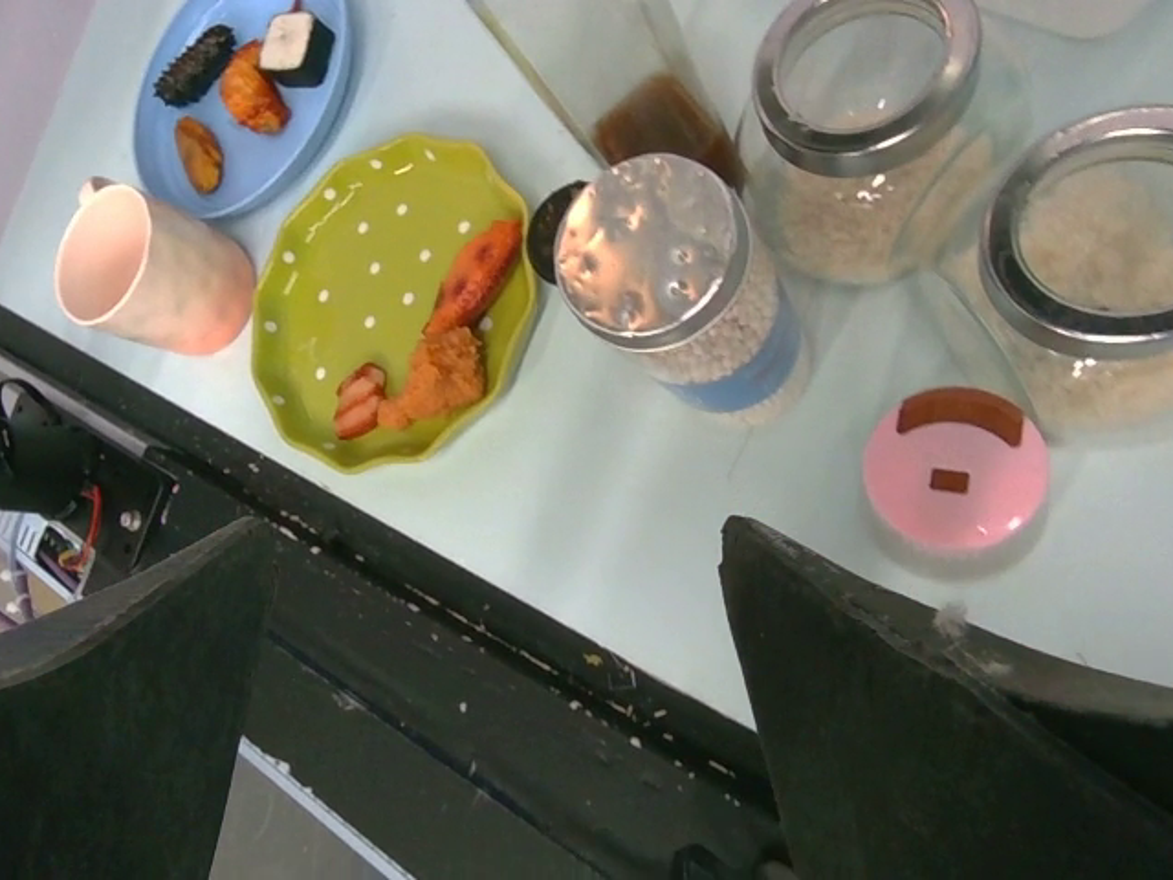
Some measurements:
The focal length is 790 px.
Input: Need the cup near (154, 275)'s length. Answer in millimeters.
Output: 120
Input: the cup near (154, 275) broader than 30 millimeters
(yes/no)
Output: yes
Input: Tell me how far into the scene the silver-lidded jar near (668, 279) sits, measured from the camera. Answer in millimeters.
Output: 226
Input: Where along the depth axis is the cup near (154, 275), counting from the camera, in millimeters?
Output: 451
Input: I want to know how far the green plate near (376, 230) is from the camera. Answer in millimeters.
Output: 469
